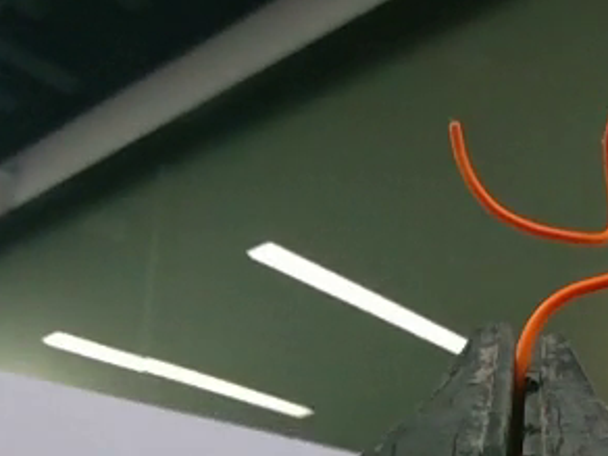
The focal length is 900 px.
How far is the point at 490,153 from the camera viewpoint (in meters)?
1.412

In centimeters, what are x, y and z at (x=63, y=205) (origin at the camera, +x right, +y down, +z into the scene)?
(-51.3, -5.0, 219.3)

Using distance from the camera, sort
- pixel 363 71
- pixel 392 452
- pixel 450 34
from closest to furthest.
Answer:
pixel 392 452 < pixel 450 34 < pixel 363 71

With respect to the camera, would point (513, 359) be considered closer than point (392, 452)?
No

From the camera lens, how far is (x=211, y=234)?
181.6 cm

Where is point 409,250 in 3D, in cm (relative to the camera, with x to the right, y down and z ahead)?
(17.2, 3.7, 146.0)

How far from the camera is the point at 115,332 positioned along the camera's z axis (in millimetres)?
1905

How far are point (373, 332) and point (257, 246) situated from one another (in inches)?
13.71

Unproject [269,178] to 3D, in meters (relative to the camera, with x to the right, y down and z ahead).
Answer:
(-0.055, -0.093, 1.757)

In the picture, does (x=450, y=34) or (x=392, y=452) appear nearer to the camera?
(x=392, y=452)

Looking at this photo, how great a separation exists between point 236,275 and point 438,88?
1.676 ft

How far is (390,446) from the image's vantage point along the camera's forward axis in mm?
94

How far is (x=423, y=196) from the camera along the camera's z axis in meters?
1.480

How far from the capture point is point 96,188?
83.67 inches

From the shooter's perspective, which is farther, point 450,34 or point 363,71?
point 363,71

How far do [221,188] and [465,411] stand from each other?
1.750 metres

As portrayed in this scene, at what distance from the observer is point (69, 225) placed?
214.4cm

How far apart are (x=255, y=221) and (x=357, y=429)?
1.626ft

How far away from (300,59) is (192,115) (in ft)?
0.964

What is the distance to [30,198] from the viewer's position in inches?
89.44

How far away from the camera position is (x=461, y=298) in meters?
1.351

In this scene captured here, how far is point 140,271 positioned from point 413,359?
734 millimetres

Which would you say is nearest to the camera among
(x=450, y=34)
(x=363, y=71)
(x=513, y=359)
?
(x=513, y=359)
